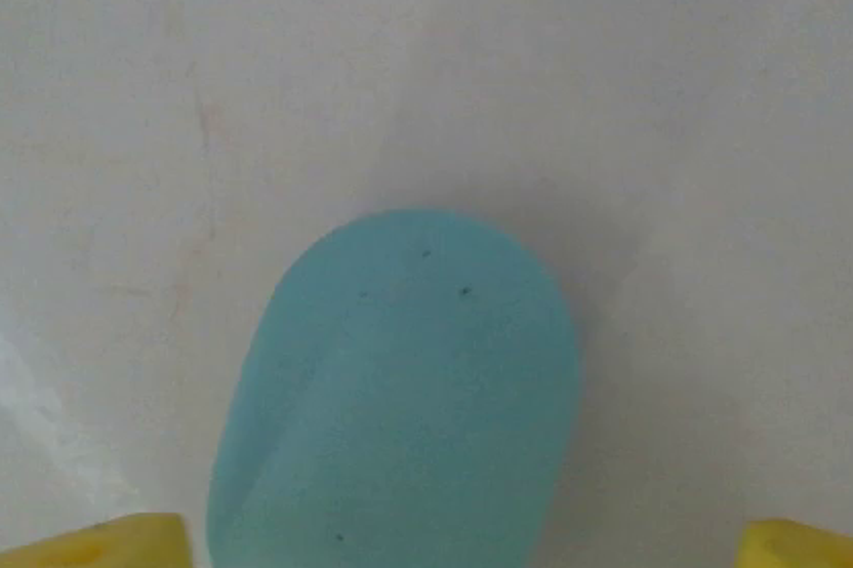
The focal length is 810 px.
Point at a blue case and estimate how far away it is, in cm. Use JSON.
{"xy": [396, 474], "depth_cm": 9.6}
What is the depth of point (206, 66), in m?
0.121
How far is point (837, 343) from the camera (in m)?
0.118
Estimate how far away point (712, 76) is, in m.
0.118
